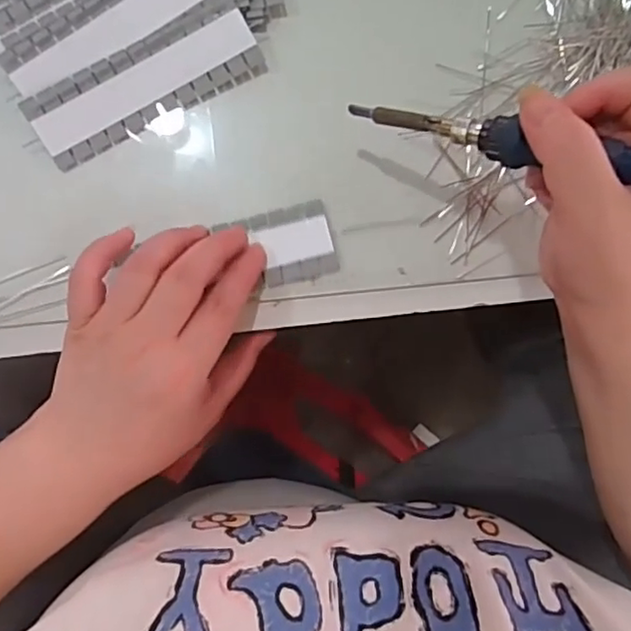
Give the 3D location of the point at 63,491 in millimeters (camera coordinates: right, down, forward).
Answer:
(-122, 84, 309)

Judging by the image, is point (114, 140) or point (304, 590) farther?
point (114, 140)

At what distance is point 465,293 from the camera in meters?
0.352

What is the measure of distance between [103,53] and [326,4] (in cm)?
12.7

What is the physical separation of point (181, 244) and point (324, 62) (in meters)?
0.133

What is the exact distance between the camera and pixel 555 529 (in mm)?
415

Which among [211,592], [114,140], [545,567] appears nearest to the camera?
[211,592]

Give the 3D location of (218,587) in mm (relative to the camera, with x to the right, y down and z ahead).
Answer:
(-41, 113, 272)

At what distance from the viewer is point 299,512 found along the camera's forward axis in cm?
32.4

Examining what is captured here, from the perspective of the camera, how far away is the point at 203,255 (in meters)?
0.307

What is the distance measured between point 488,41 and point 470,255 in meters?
0.124

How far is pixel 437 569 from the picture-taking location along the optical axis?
0.291 metres

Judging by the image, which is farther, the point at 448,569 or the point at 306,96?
the point at 306,96

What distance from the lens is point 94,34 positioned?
1.037 ft

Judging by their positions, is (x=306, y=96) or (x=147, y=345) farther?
(x=306, y=96)

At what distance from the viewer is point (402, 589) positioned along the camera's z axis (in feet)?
0.940

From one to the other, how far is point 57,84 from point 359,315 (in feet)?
0.673

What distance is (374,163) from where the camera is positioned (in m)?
0.344

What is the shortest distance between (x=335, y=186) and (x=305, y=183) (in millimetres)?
17

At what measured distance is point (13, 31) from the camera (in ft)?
1.025

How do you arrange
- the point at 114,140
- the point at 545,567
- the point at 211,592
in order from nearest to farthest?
the point at 211,592 < the point at 545,567 < the point at 114,140

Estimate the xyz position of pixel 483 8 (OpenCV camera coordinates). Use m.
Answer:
(0.097, -0.178, 0.342)

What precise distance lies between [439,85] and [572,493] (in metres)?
0.272
